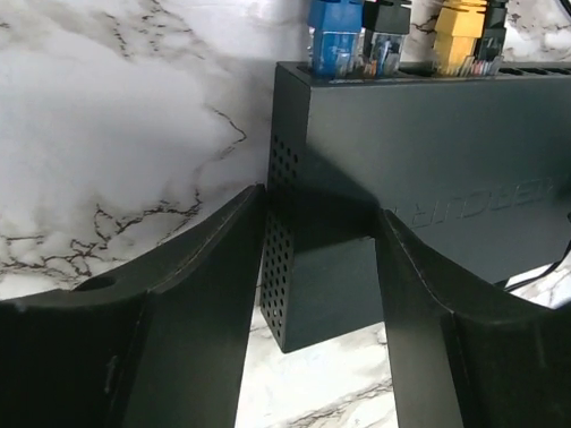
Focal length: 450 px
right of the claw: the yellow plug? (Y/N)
Y
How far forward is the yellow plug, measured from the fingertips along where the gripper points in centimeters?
roughly 4.3 centimeters
